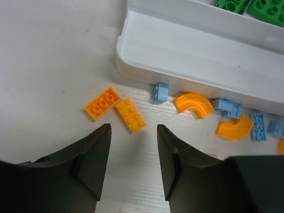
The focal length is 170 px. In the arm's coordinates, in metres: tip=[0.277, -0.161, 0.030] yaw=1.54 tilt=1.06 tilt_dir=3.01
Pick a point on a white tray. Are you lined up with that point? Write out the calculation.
White tray: at (177, 49)
Spot straight below the gripper: (133, 128)
Gap right in the image ≈ 0.047 m
Gap up in the image ≈ 0.086 m
Image right, in the arm's axes = (cos(yaw), sin(yaw)) = (cos(1.54), sin(1.54)) = (0.031, 1.000)
Image up, in the arm's axes = (-sin(yaw), cos(yaw)) = (-1.000, 0.031)
Move = gap right × image right + gap up × image up = 0.047 × (0.031, 1.000) + 0.086 × (-1.000, 0.031) = (-0.085, 0.050) m
Target = tip + move = (0.277, -0.161) + (-0.085, 0.050) = (0.192, -0.111) m
Distance to move = √((-0.085)² + 0.050²) = 0.099 m
Lined up (within 0.02 m)? 0.099 ≥ 0.02, so no
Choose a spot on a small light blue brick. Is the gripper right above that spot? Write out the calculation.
Small light blue brick: at (161, 92)
Spot straight below the gripper: (133, 128)
Gap right in the image ≈ 0.025 m
Gap up in the image ≈ 0.034 m
Image right, in the arm's axes = (cos(yaw), sin(yaw)) = (cos(1.54), sin(1.54)) = (0.031, 1.000)
Image up, in the arm's axes = (-sin(yaw), cos(yaw)) = (-1.000, 0.031)
Move = gap right × image right + gap up × image up = 0.025 × (0.031, 1.000) + 0.034 × (-1.000, 0.031) = (-0.033, 0.026) m
Target = tip + move = (0.277, -0.161) + (-0.033, 0.026) = (0.244, -0.135) m
Distance to move = √((-0.033)² + 0.026²) = 0.042 m
Lined up (within 0.02 m)? 0.042 ≥ 0.02, so no
